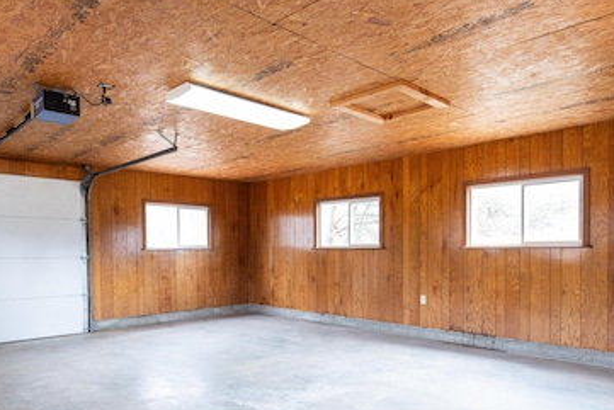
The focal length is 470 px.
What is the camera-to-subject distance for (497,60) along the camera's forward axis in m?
3.40

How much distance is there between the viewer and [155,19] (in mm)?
2705

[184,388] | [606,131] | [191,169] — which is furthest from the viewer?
[191,169]

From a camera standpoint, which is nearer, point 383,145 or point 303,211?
point 383,145

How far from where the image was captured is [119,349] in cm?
540

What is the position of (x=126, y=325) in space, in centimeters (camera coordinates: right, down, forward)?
(-284, 192, 705)

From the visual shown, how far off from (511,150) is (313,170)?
10.2 feet

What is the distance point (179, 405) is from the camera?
338 centimetres

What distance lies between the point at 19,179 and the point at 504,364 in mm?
6424

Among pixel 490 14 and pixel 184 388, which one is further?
pixel 184 388

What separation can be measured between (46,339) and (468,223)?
5.80m

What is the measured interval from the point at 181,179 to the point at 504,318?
215 inches

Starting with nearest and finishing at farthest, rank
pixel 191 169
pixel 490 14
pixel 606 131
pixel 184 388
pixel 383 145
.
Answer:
pixel 490 14 < pixel 184 388 < pixel 606 131 < pixel 383 145 < pixel 191 169

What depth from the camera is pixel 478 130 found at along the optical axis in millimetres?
5218

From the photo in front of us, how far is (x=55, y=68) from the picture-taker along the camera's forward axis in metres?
3.34

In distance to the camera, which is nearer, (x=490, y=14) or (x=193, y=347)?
(x=490, y=14)

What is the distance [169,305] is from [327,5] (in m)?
6.26

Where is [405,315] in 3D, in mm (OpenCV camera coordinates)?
(1374, 1572, 6428)

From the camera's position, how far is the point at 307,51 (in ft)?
10.4

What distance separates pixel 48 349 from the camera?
17.7ft

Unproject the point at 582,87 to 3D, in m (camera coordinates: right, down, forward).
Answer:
(2.18, -0.90, 3.94)

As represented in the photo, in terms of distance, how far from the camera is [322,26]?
2837mm

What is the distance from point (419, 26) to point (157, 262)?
19.8 feet
